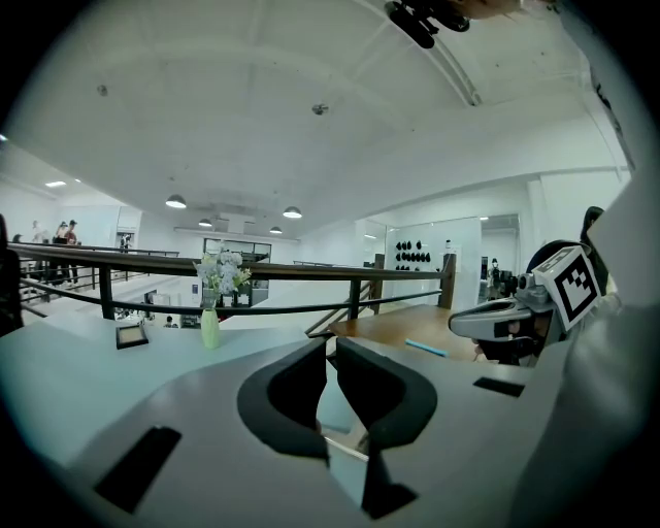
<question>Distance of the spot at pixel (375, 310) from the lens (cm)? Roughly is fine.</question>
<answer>Close to 281cm.</answer>
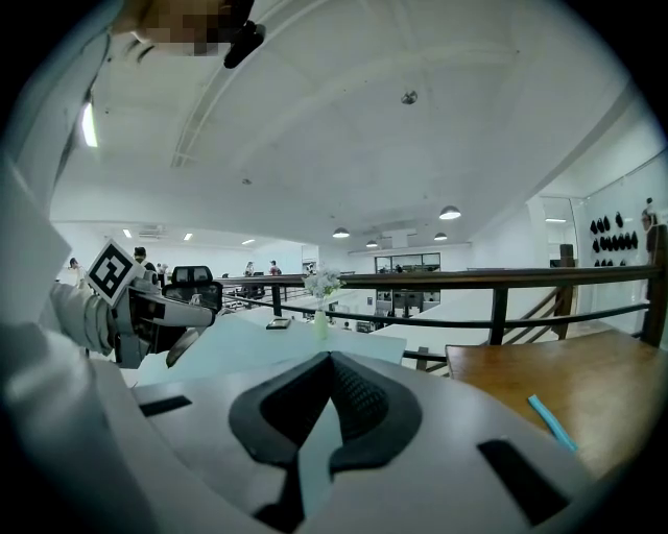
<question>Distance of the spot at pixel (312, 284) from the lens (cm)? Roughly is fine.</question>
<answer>Close to 59cm.</answer>
